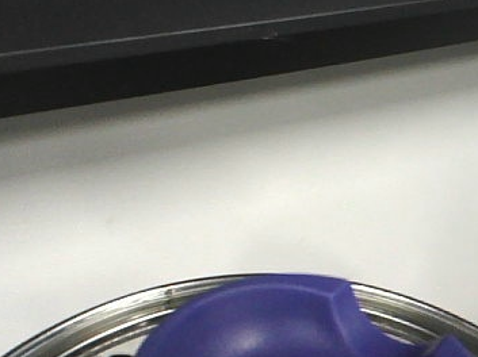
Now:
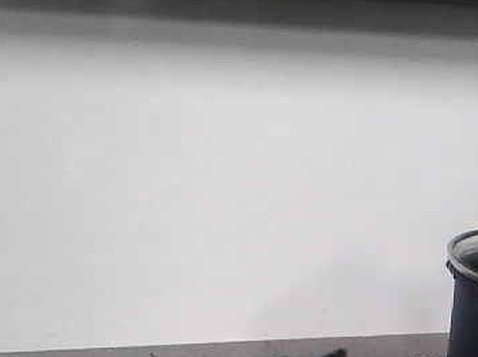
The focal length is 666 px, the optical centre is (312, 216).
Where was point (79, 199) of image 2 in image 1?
out of view
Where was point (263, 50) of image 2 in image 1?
[116, 162]
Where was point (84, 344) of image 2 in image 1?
out of view
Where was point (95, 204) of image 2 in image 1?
out of view
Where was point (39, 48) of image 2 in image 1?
out of view
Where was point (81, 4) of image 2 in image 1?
out of view
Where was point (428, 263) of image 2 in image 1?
out of view
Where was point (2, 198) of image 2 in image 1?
out of view
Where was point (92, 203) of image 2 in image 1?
out of view
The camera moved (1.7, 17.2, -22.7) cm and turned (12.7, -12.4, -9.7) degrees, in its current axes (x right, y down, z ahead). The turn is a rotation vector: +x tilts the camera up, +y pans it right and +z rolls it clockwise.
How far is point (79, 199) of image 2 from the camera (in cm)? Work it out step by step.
Match in image 1: out of view, so can't triangulate
Estimated depth: about 53.8 cm
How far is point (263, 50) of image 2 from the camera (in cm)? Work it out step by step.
Match in image 1: (116, 162)
Lens distortion: small
Corrected for the turn = (116, 162) rotated by (-12.7, 12.4, 9.7) degrees = (264, 290)
Shift in y = 290 - 50 = 240 px
Pixels from centre = 290 - 216 = 74 px
Depth = (focal length * move down - pixels from centre * move ahead) / shift = (666 * 17.2 - 74 * (-22.7)) / 240 = (11455.2 - (-1679.8)) / 240 = 13135 / 240 = 54.7 cm
